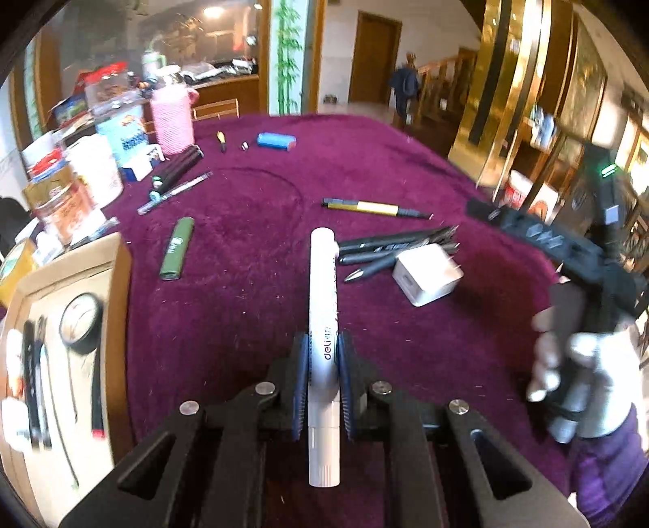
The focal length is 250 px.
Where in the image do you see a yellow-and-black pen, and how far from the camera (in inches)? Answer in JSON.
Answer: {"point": [373, 208], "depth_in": 11.3}
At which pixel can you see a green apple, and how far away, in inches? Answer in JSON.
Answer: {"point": null, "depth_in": null}
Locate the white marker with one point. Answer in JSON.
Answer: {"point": [323, 293]}
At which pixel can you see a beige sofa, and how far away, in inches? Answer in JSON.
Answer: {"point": null, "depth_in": null}
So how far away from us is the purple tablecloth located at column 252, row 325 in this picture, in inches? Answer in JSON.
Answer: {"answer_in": 7.1}
